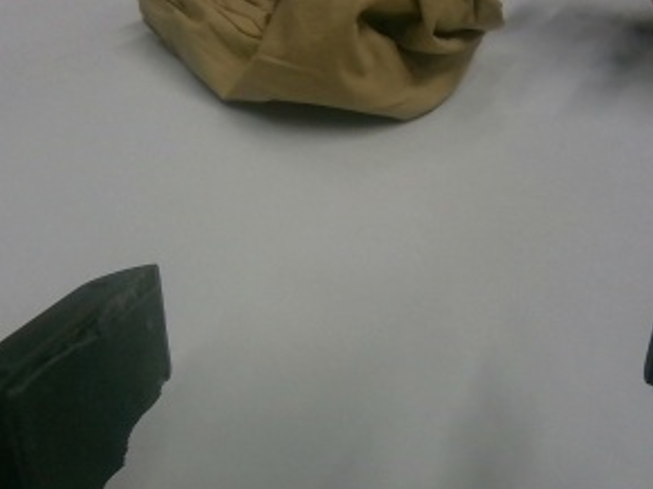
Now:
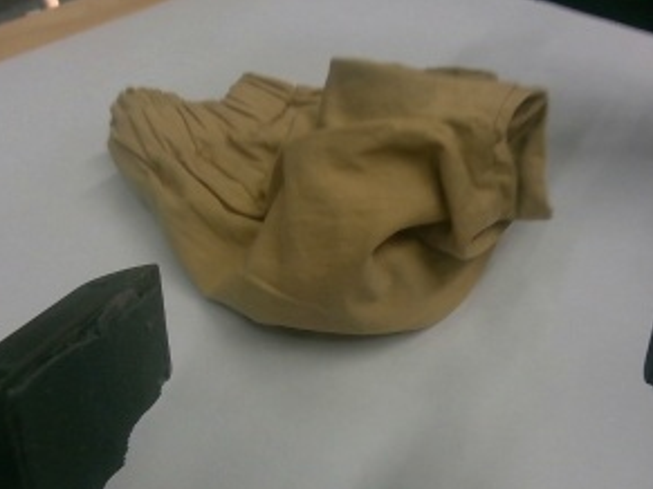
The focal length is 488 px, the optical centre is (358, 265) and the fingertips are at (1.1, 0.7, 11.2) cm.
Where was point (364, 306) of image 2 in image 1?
[355, 77]
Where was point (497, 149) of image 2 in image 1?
out of view
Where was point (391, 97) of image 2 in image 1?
out of view
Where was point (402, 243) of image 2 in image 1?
[381, 34]
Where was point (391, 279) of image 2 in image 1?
[374, 58]
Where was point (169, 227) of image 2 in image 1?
[193, 49]
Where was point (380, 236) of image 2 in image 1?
[361, 3]
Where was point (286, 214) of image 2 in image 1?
[289, 1]
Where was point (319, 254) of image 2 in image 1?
[315, 24]
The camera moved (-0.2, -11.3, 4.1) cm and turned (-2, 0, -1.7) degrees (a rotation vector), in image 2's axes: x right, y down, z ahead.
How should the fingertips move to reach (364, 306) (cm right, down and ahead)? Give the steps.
In image 1: (355, 77)
Lens distortion: small
Without the rotation = (355, 77) rotated by (2, 0, 1.7) degrees = (361, 57)
Parallax in y = 57 - 306 = -249 px
Pixels from centre = 57 - 265 = -208 px
Depth = (focal length * move down - pixels from centre * move ahead) / parallax = (488 * (-11.3) - (-208) * 4.1) / (-249) = (-5514.4 - (-852.8)) / (-249) = -4661.6 / (-249) = 18.7 cm
Right of the camera = (x - centre x) * depth / focal length = (364 - 358) * 18.7 / 488 = 0.2 cm
Down from the camera = (y - centre y) * depth / focal length = (306 - 265) * 18.7 / 488 = 1.6 cm
From the fingertips = (right, down, depth) - fingertips = (0.2, 1.6, 18.7) - (1.1, 0.7, 11.2) = (-0.9, 0.9, 7.5) cm
Would the fingertips close on that exact spot? no
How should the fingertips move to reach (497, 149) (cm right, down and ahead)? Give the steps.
In image 1: out of view, so can't triangulate
Depth ~ 18.1 cm
Right of the camera = (x - centre x) * depth / focal length = (497 - 358) * 18.1 / 488 = 5.2 cm
Down from the camera = (y - centre y) * depth / focal length = (149 - 265) * 18.1 / 488 = -4.3 cm
From the fingertips = (right, down, depth) - fingertips = (5.2, -4.3, 18.1) - (1.1, 0.7, 11.2) = (4.1, -5.0, 6.9) cm
Would the fingertips close on that exact spot? no
